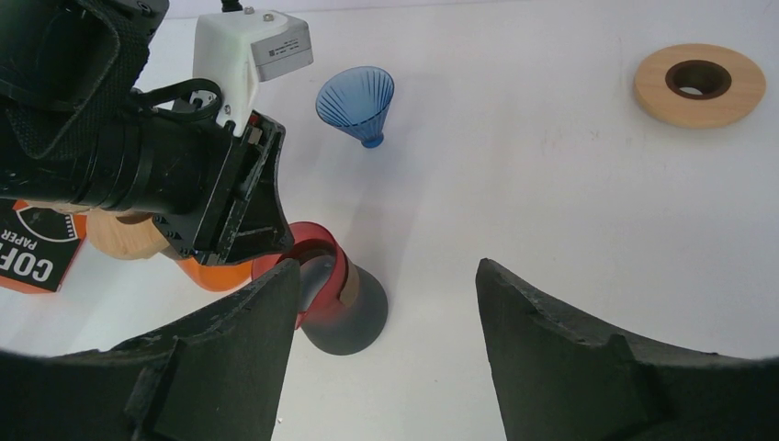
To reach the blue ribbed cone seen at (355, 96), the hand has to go left.
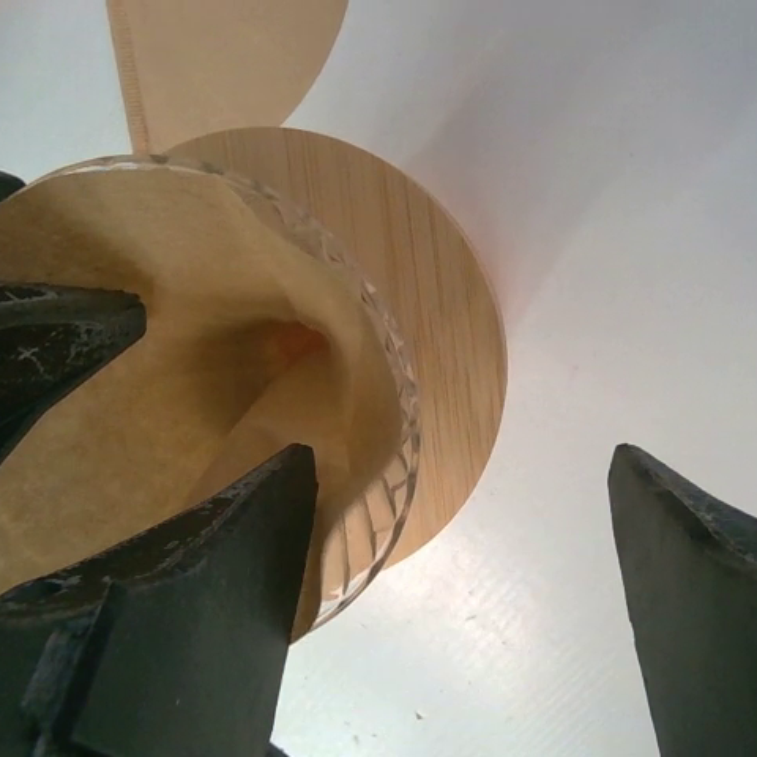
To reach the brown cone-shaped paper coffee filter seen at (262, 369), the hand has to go left.
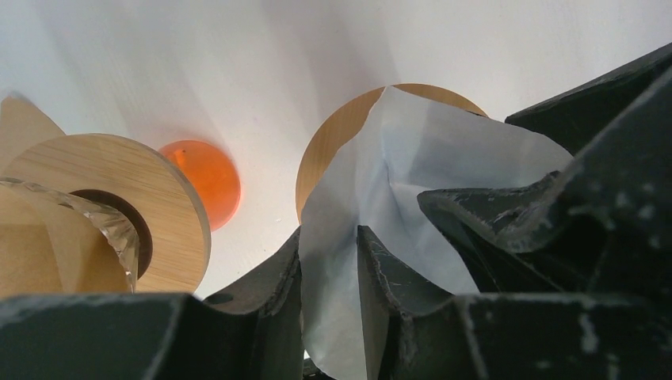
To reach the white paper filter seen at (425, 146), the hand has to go right.
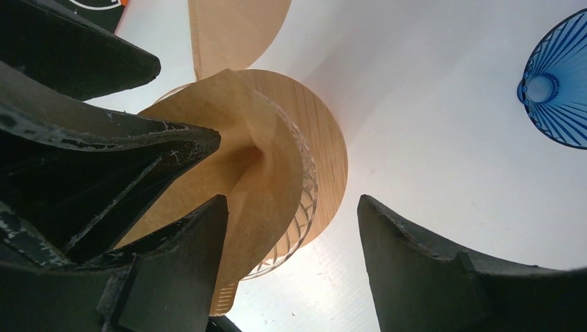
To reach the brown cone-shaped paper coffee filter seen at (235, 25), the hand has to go left.
